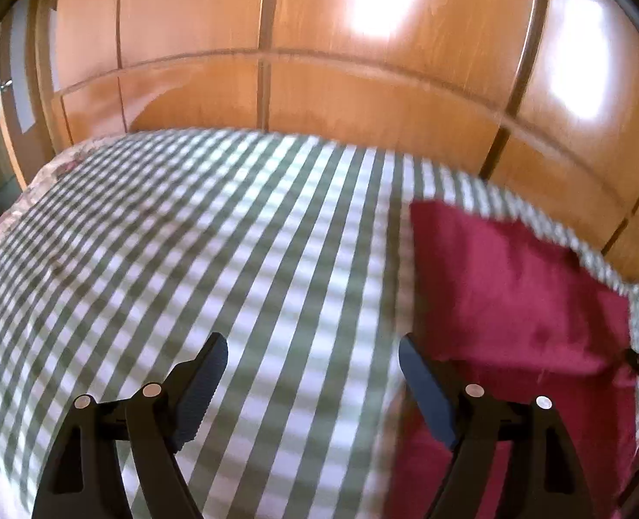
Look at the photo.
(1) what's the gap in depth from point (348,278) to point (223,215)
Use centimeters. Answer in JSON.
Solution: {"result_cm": 3.9}
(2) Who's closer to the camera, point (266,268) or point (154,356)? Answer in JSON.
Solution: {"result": "point (154,356)"}
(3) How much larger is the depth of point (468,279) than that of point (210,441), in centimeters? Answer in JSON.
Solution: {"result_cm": 7.3}
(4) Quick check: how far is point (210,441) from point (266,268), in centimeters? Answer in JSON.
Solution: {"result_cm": 14.2}
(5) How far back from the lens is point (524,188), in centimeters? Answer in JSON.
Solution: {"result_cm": 38.4}
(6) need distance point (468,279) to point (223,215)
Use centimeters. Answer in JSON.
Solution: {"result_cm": 23.9}
